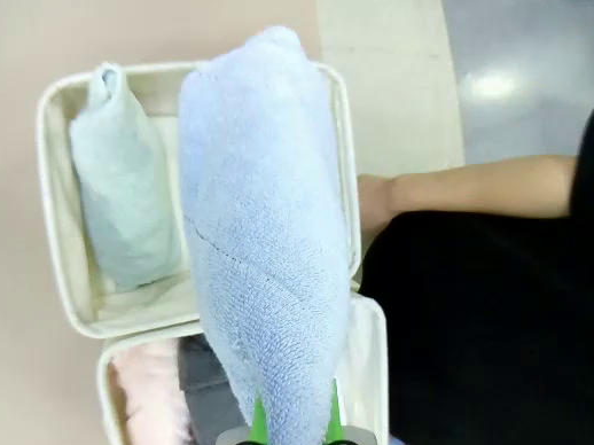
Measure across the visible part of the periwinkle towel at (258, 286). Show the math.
True size: about 5.5 cm
Opposite edges: (197, 293), (348, 277)
Apparent size = sqrt((348 - 197)^2 + (293 - 277)^2) = 152 px
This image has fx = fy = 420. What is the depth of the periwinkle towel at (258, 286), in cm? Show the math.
Depth = focal length * true size / apparent size = 420 * 5.5 / 152 = 15.2 cm
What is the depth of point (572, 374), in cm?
29.9
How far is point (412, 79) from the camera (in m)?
1.489
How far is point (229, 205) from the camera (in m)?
0.147
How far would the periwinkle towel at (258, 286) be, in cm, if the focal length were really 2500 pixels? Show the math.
Depth = focal length * true size / apparent size = 2500 * 5.5 / 152 = 90.5 cm
